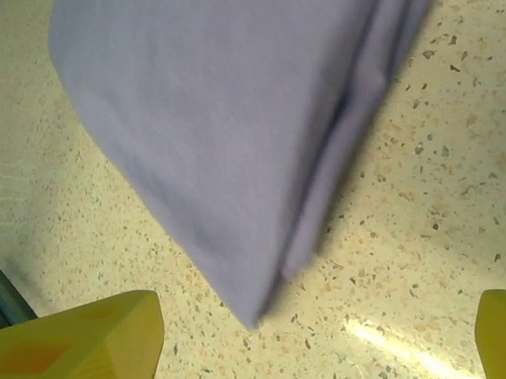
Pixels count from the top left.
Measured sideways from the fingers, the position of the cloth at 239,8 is 3.7 centimeters left.
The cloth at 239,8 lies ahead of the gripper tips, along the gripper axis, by 15.3 centimeters.
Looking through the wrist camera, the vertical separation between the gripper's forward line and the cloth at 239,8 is 3.7 centimeters up.
